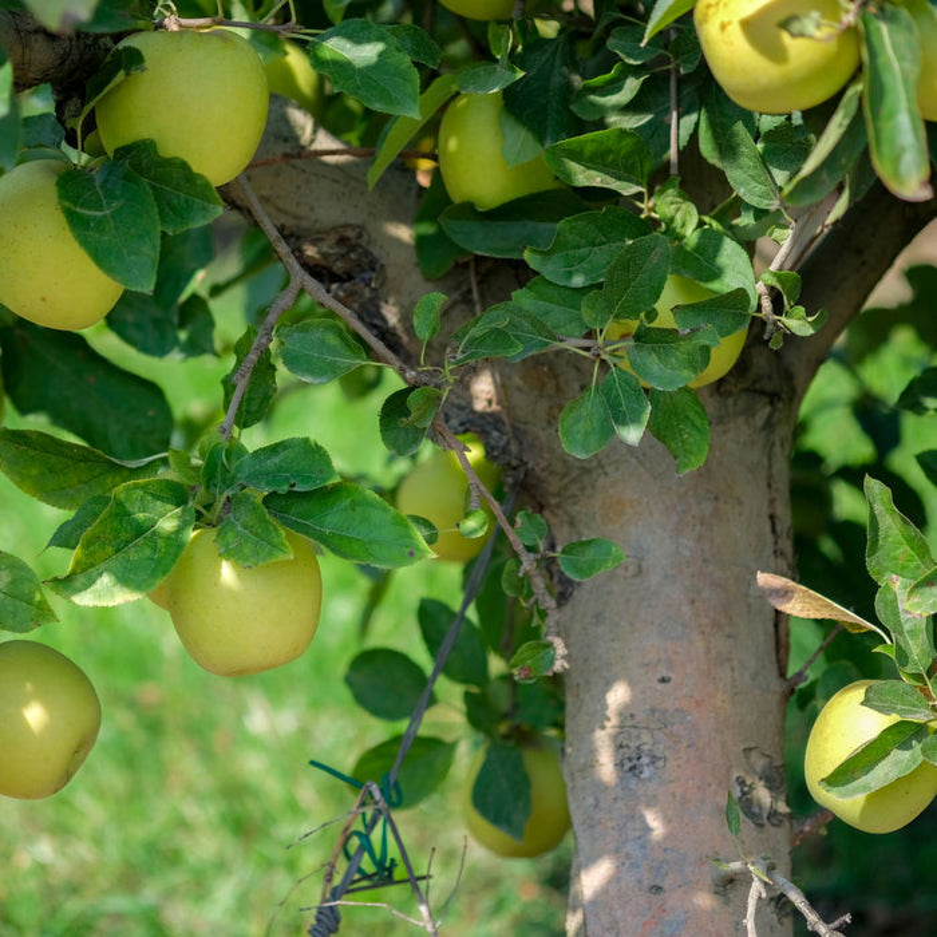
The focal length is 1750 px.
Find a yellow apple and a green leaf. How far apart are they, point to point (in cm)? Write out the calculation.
Yellow apple: at (190, 101), depth ≈ 80.7 cm
Green leaf: at (894, 102), depth ≈ 67.5 cm
Gap in the image plane ≈ 29.4 cm
Depth gap = 80.7 - 67.5 = 13.2 cm
Distance = √(gap in the image plane² + depth gap²) = √(29.4² + 13.2²) = 32.2 cm
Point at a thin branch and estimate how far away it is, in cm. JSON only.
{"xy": [320, 289], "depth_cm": 89.9}
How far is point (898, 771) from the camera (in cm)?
79.7
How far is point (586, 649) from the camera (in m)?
1.000
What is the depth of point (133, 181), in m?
0.802
